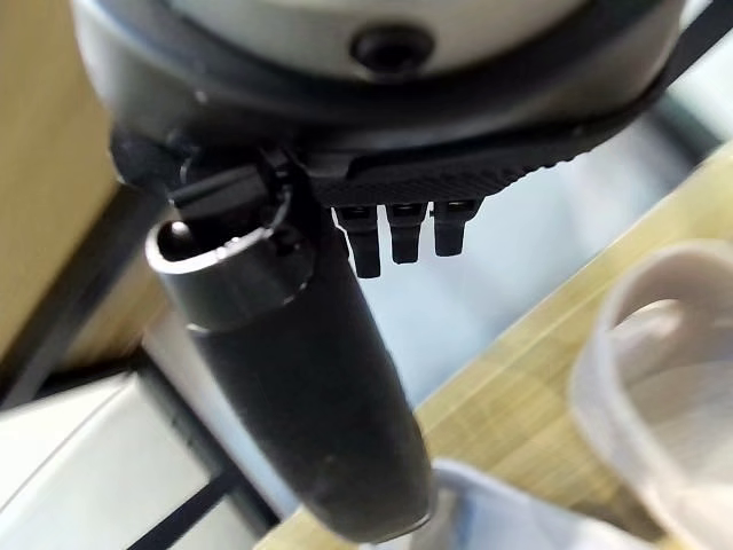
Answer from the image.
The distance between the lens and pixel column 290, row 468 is 8 cm.
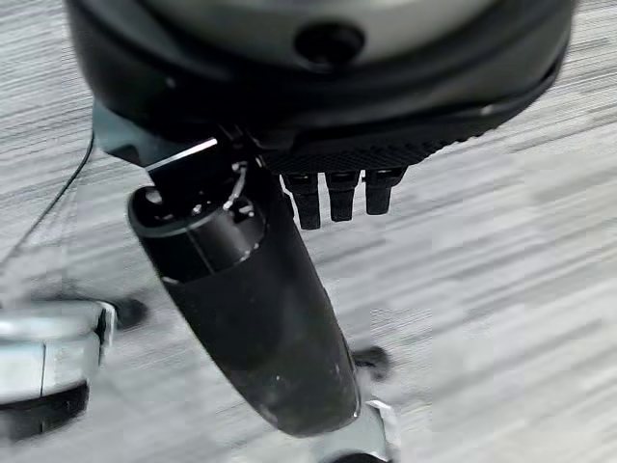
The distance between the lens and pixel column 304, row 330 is 8 cm.
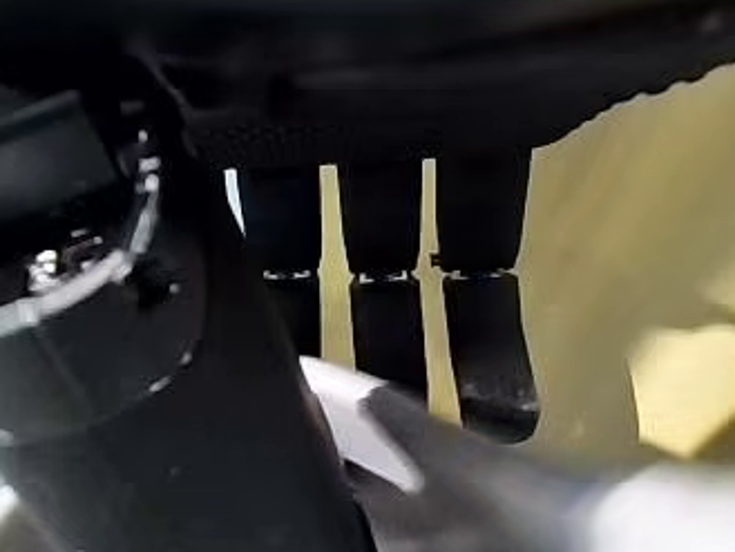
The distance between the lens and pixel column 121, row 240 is 6 cm.
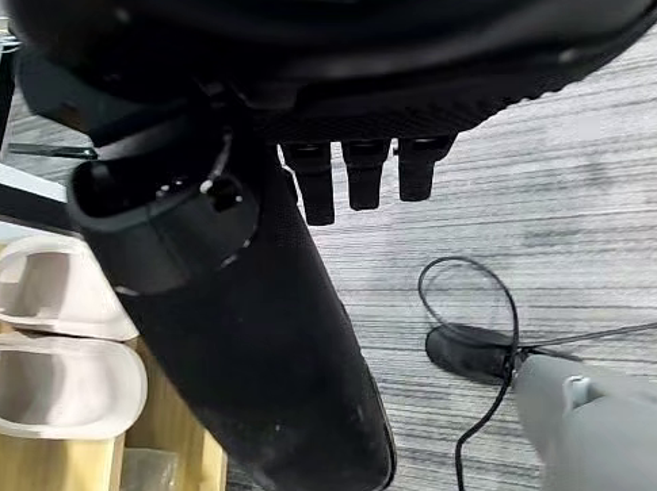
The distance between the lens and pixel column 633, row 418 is 21 cm.
